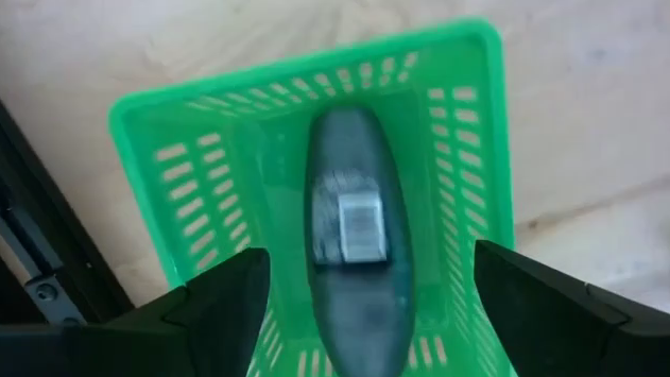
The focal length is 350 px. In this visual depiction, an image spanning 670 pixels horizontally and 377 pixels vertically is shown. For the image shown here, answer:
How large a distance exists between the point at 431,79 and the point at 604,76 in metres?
0.07

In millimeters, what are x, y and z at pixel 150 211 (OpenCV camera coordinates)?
(-67, 8, 124)

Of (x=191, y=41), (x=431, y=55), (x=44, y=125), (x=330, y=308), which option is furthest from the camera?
(x=44, y=125)

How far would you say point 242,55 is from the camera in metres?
0.16

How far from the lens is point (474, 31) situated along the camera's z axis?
0.301 feet

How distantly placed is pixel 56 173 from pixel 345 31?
0.567 ft

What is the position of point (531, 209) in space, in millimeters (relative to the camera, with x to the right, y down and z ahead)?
(94, 10, 162)

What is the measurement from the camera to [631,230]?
0.16 meters

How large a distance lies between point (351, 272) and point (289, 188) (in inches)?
2.43

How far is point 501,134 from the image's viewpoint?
0.10 meters

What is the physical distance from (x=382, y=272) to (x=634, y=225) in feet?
0.42

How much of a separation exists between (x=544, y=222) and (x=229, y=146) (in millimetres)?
155

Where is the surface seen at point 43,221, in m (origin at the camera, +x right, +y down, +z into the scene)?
(-0.151, 0.017, 0.177)

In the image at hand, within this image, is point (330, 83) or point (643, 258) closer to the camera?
point (330, 83)

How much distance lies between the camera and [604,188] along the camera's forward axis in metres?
0.15

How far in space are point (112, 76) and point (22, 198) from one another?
70mm

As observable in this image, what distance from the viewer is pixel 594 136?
14.9 cm

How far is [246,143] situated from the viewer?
6.56 inches

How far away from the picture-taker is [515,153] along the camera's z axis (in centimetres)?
15.5

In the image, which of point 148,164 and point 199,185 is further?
point 199,185

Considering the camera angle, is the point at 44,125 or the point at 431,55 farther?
the point at 44,125

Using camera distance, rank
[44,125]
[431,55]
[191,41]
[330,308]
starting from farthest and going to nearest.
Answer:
1. [44,125]
2. [191,41]
3. [330,308]
4. [431,55]

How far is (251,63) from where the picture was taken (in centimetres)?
15.7
